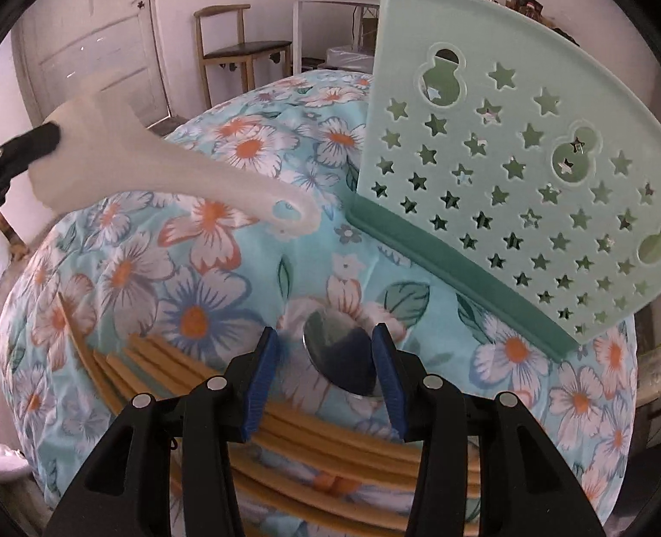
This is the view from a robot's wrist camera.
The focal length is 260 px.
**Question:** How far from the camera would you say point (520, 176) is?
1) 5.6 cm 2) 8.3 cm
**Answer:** 2

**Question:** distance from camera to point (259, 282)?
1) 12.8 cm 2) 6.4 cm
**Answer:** 1

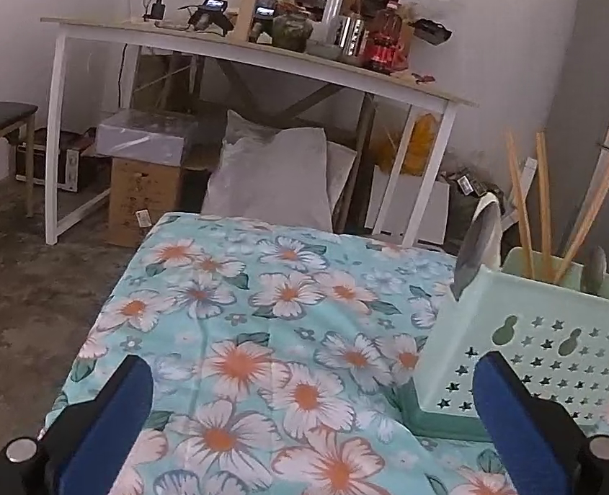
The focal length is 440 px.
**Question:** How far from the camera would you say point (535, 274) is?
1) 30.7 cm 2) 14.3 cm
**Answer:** 1

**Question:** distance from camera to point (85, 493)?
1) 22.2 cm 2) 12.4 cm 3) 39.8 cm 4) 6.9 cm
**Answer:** 4

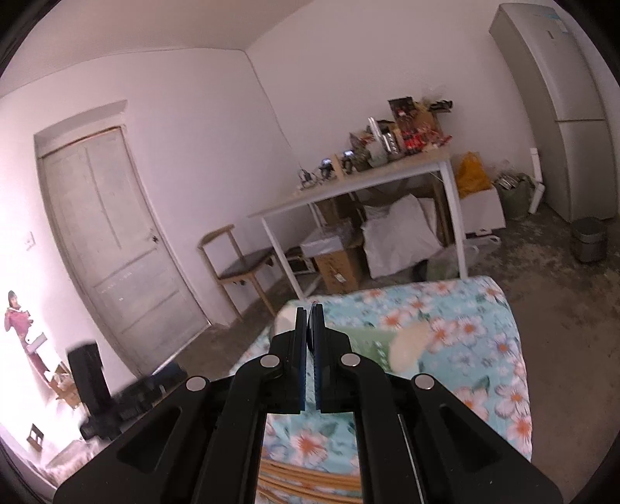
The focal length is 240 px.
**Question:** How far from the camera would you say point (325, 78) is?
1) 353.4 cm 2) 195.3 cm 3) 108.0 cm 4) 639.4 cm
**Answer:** 2

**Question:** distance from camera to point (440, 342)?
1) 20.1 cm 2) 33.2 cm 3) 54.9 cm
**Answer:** 2

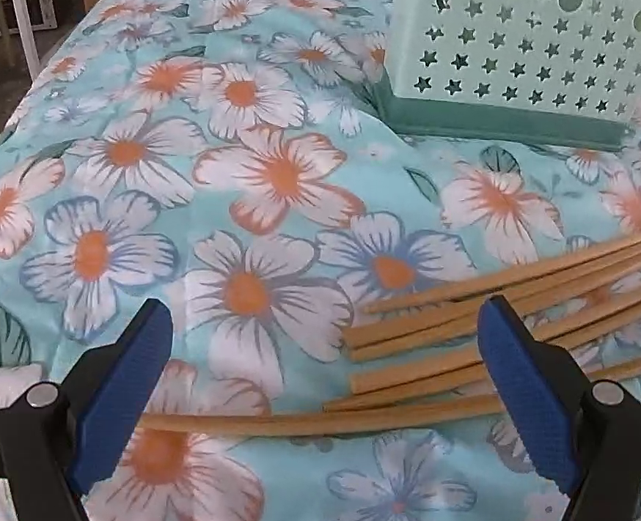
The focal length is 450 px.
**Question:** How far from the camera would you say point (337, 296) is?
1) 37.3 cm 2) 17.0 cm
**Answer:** 2

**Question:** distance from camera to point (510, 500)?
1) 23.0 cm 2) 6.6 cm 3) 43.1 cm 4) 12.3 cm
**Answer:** 4

